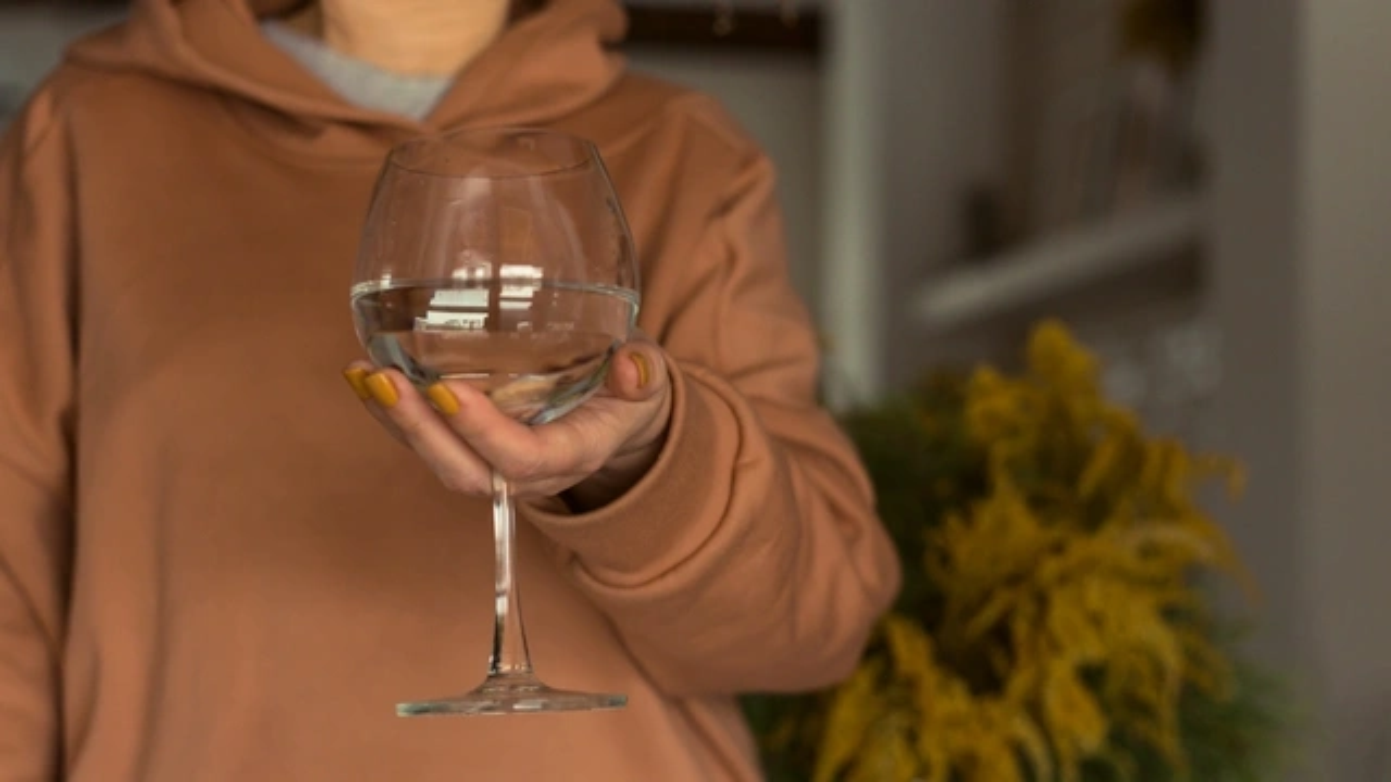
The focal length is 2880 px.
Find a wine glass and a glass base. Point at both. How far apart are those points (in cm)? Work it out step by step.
Wine glass: at (500, 320), depth ≈ 96.8 cm
Glass base: at (511, 700), depth ≈ 99.2 cm
Difference in the image plane ≈ 13.1 cm
Depth difference = 99.2 - 96.8 = 2.4 cm
Straight-line distance = √(difference in the image plane² + depth difference²) = √(13.1² + 2.4²) = 13.3 cm
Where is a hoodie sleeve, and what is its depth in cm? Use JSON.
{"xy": [737, 487], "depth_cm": 113.5}
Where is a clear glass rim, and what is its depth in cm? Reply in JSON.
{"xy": [477, 150], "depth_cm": 104.0}
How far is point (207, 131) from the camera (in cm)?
130.7
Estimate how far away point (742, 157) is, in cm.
134.2
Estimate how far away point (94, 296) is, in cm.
125.1
